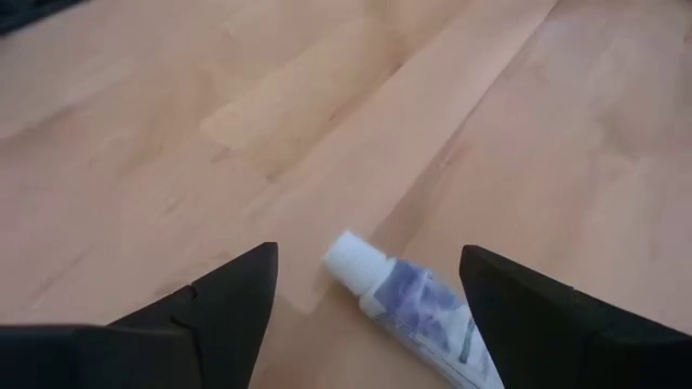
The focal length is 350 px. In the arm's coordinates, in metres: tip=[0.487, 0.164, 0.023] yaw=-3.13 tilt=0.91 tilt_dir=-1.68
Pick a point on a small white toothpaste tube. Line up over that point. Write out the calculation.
Small white toothpaste tube: pixel (416, 308)
Where the gripper would land: (366, 271)
Gap right in the image ≈ 0.017 m
Gap up in the image ≈ -0.012 m
Image right, in the arm's axes = (cos(yaw), sin(yaw)) = (cos(-3.13), sin(-3.13)) = (-1.000, -0.012)
Image up, in the arm's axes = (-sin(yaw), cos(yaw)) = (0.012, -1.000)
Move = gap right · image right + gap up · image up = 0.017 · (-1.000, -0.012) + (-0.012) · (0.012, -1.000) = (-0.017, 0.012) m
Target = tip + move = (0.487, 0.164) + (-0.017, 0.012) = (0.470, 0.176) m
Length of the move = √((-0.017)² + 0.012²) = 0.021 m
Already lined up (within 0.02 m)? 0.021 ≥ 0.02, so no
